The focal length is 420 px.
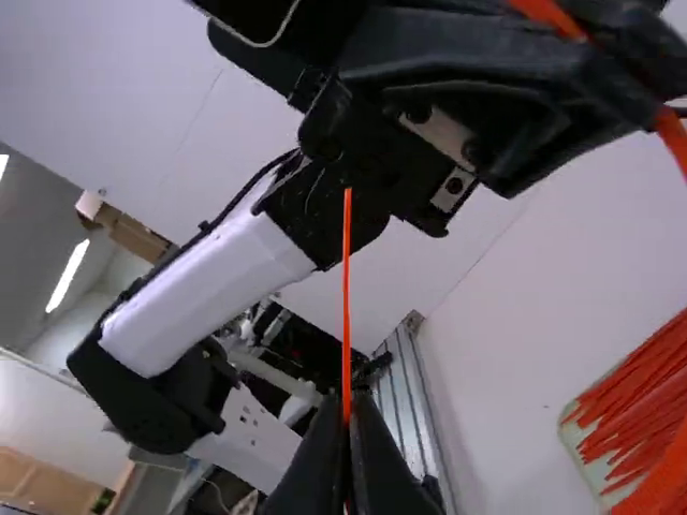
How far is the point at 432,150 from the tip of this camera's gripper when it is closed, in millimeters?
87

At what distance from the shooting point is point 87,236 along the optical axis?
4.253m

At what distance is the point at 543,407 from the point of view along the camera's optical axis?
0.537 meters

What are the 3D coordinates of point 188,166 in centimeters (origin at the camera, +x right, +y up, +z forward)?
(-28.6, 17.5, 76.8)

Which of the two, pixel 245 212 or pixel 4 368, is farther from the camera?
pixel 4 368

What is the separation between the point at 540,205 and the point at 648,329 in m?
0.357

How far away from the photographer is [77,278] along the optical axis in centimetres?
461.5

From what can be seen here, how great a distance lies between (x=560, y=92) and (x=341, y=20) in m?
0.097

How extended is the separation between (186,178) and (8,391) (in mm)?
3905

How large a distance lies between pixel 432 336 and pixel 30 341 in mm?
4584

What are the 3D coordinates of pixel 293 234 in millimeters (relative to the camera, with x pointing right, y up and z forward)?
(-30, 16, 244)

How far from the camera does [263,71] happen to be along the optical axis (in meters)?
0.209

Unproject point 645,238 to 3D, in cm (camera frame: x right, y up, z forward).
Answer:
(39.2, 3.1, 54.3)

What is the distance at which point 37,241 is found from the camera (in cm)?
353.4

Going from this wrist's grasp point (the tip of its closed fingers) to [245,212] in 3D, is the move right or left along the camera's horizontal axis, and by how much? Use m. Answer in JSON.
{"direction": "left", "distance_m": 0.061}

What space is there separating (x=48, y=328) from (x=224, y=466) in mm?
4853

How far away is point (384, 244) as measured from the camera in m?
0.848

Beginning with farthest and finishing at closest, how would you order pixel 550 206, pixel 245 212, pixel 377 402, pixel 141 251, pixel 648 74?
pixel 141 251 → pixel 377 402 → pixel 550 206 → pixel 245 212 → pixel 648 74

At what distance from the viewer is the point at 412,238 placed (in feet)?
2.756

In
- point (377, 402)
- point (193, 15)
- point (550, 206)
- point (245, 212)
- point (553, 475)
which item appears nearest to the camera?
point (245, 212)

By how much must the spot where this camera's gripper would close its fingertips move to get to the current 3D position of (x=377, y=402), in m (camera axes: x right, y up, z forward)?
(0.062, -0.238, 0.723)

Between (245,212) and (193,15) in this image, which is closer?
(245,212)

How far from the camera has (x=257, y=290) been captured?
0.903 ft

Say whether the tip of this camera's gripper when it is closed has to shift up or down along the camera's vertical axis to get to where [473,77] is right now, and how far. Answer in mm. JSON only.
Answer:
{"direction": "up", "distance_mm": 69}

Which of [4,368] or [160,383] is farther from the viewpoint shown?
[4,368]

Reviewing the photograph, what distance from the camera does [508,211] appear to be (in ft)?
2.661

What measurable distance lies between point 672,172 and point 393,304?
526 millimetres
